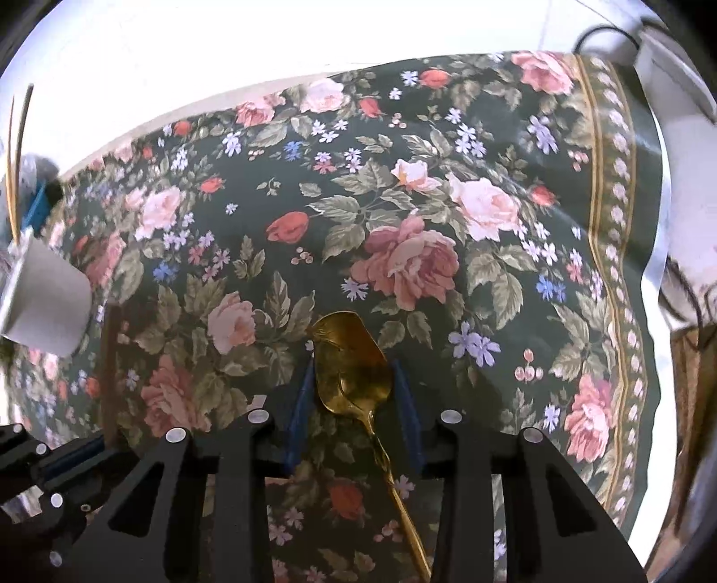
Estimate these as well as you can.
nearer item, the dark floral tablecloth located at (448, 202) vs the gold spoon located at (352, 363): the gold spoon
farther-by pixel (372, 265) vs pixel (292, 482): 4 cm
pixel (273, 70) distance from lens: 19 cm
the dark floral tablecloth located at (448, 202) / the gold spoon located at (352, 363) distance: 12 cm
